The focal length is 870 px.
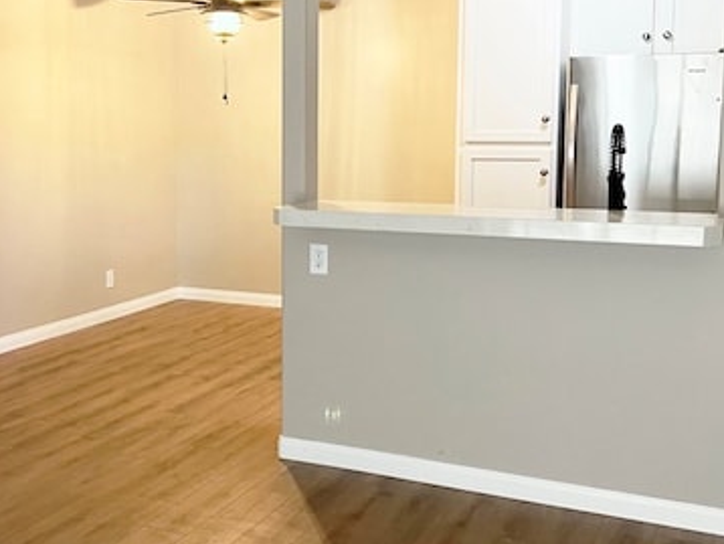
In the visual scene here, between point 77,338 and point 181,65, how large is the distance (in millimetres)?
2415

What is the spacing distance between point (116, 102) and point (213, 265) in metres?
1.55

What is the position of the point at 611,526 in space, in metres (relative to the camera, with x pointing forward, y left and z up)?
(3.11, -0.85, -0.87)

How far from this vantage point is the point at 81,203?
5.83m

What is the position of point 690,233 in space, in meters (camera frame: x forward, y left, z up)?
(2.73, -0.99, 0.12)

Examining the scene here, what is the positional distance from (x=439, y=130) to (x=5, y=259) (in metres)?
2.95

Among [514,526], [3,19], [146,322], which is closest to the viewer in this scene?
[514,526]

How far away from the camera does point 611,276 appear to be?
3.09 metres

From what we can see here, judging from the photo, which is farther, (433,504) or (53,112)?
(53,112)

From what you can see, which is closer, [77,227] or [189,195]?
[77,227]

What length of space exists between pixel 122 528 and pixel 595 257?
6.18 ft

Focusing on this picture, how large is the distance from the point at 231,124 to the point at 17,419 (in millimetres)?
3308

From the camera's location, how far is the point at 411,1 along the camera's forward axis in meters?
5.83

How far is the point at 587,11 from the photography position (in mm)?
5018

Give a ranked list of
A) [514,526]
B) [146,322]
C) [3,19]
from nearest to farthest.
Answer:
[514,526] < [3,19] < [146,322]

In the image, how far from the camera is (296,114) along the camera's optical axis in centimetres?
343

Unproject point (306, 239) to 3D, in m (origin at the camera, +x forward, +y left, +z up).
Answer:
(3.51, 0.23, 0.13)

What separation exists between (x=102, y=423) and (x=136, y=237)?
269 centimetres

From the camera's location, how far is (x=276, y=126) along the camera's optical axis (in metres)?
6.55

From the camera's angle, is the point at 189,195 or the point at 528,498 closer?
the point at 528,498

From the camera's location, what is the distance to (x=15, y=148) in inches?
205

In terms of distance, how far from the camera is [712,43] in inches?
189

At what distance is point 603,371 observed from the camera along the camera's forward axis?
3151mm
